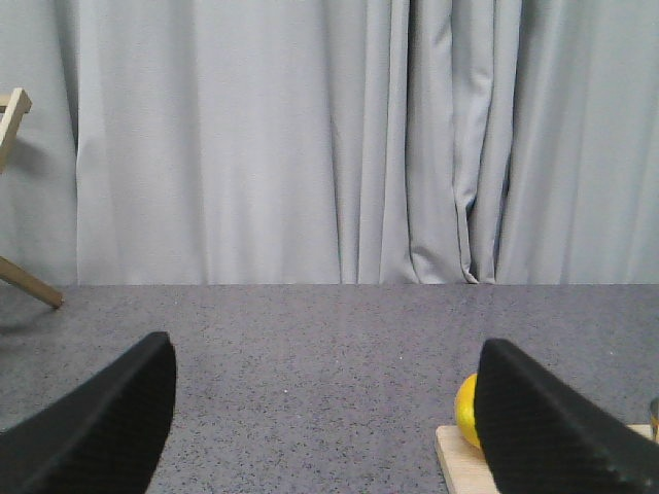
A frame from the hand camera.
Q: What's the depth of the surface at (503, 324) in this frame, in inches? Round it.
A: 26 inches or so.
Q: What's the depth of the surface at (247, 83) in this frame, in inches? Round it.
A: 26 inches or so.
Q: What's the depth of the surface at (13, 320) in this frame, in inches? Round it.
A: 25 inches or so.
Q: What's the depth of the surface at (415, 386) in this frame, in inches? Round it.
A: 21 inches or so.
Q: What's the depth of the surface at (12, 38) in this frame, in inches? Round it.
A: 24 inches or so.
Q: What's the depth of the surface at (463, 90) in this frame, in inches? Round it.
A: 26 inches or so.
